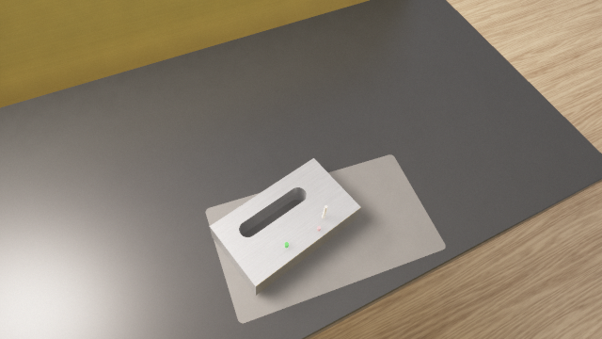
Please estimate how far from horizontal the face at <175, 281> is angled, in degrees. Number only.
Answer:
0
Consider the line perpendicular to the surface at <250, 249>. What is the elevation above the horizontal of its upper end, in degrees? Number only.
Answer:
90
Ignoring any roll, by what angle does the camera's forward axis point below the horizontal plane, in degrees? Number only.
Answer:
58
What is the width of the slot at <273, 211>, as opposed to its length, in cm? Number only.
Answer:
2.8
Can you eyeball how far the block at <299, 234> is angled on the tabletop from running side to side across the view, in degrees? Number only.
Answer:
39
